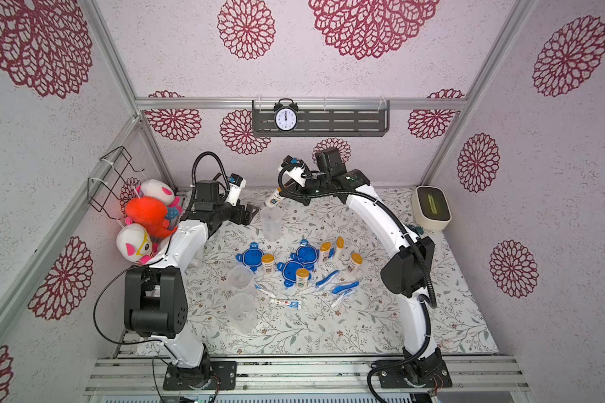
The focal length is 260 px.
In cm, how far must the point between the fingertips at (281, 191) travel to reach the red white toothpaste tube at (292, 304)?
37.8
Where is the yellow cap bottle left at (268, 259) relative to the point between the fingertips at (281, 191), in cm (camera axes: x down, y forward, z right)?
22.4, 2.2, -4.4
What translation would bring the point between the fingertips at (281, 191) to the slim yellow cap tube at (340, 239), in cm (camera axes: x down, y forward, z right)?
16.4, 7.2, 20.4
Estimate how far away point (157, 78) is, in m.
0.892
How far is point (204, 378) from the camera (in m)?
0.678
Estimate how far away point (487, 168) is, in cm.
89.8
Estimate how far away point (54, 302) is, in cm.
64.1
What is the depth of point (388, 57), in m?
0.848
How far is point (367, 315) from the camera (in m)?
0.871
